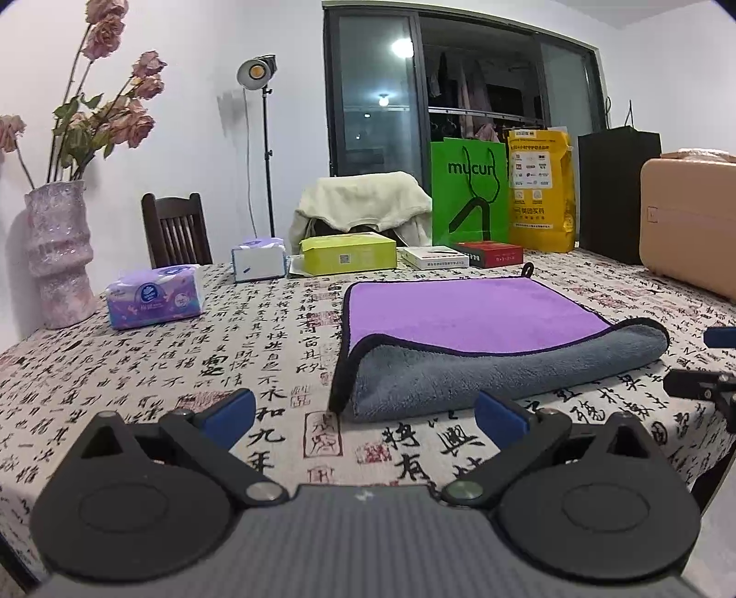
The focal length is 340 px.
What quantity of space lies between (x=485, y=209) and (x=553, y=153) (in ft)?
0.774

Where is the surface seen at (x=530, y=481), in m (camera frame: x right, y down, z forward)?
(0.033, 0.035, 0.057)

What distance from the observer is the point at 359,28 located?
5.992 ft

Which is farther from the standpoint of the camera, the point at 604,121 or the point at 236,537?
the point at 604,121

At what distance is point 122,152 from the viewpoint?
2.313 ft

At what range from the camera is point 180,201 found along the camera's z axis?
3.524 feet

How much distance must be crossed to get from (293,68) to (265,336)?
7.024ft

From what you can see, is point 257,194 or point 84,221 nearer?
point 84,221

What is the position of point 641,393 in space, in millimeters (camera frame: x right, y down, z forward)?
(208, 66, 191)

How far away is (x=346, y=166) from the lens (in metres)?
2.150

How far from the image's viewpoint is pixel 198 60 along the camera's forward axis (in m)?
1.156

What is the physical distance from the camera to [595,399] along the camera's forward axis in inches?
7.75

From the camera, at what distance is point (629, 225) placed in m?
0.601

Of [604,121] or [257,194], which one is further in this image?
[604,121]

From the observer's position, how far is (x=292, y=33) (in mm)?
1699

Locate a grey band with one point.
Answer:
(460,373)

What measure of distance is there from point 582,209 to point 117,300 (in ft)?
3.493

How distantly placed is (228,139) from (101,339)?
1.733 m
